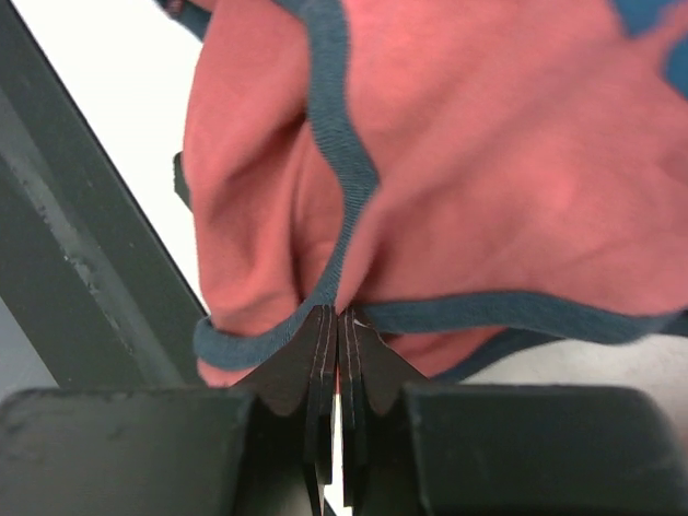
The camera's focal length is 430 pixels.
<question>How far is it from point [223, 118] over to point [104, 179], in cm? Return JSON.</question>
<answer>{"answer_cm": 12.7}</answer>
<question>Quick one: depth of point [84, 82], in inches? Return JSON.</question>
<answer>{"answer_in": 9.4}</answer>
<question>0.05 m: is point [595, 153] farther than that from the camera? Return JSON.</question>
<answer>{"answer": true}</answer>
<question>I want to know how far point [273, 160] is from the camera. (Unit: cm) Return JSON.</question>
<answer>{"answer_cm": 15.9}</answer>
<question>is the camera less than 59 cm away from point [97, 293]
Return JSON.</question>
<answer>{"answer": true}</answer>
